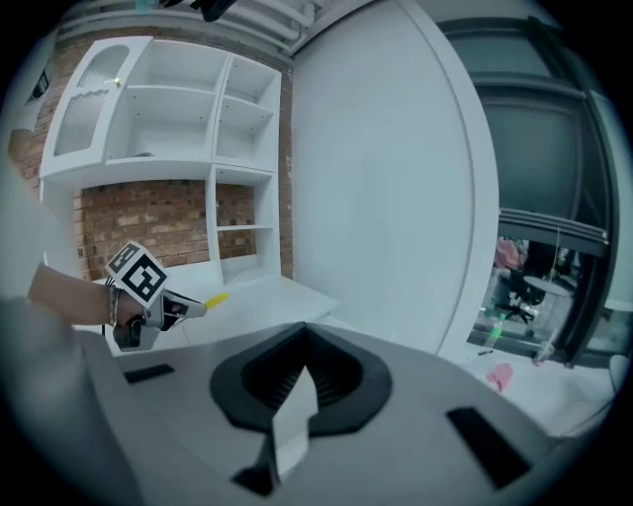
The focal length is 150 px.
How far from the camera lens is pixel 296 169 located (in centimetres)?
96.2

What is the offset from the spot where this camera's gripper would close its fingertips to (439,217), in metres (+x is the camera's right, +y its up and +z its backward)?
(0.474, 0.179, -0.341)

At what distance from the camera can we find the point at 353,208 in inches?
27.76

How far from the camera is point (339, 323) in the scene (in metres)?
0.451

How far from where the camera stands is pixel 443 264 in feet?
1.502

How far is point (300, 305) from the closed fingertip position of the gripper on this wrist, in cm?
38.2

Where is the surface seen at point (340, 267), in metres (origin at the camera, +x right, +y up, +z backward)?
(0.155, -0.084, -0.816)

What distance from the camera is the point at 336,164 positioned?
72.6 cm

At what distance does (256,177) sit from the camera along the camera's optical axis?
629 millimetres

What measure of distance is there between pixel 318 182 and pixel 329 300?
0.672 m

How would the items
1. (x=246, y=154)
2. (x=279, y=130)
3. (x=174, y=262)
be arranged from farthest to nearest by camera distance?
(x=279, y=130)
(x=246, y=154)
(x=174, y=262)

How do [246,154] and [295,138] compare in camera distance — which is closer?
[246,154]

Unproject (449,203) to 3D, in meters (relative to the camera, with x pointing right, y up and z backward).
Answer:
(0.491, 0.177, -0.413)

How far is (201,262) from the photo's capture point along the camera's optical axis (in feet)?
2.298

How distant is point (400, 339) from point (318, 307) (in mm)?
494

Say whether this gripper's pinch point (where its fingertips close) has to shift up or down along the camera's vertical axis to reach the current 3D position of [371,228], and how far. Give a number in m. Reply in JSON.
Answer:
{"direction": "up", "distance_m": 0.160}

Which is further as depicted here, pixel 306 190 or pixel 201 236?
pixel 306 190

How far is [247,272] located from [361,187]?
0.696 metres

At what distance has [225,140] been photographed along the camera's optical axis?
60.5cm

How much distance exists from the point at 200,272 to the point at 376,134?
1065 mm

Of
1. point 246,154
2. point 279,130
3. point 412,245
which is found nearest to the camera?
point 412,245

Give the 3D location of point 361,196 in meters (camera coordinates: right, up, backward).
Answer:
(0.230, 0.265, -0.663)

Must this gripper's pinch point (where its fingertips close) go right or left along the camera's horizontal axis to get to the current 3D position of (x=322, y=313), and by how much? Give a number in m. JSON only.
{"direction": "right", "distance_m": 0.038}

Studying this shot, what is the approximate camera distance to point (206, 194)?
0.581 metres

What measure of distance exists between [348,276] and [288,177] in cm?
79.9

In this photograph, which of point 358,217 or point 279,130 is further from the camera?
point 279,130

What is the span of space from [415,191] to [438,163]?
13.9cm
